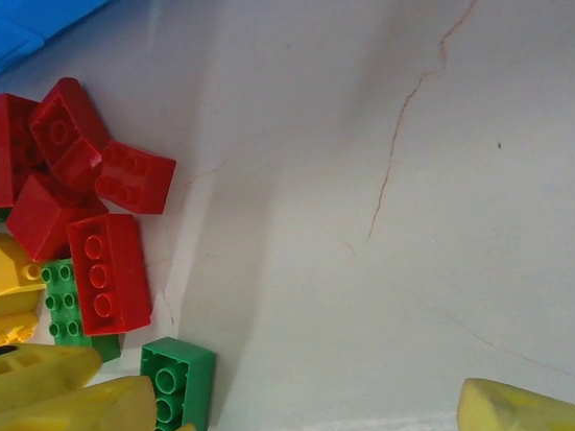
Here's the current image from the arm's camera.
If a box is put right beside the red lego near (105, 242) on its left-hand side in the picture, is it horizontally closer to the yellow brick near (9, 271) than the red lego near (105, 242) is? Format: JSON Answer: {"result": "yes"}
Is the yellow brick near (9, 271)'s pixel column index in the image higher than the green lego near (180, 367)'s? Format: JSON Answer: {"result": "no"}
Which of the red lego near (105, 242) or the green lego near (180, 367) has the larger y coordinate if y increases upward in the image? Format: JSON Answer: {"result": "the red lego"}
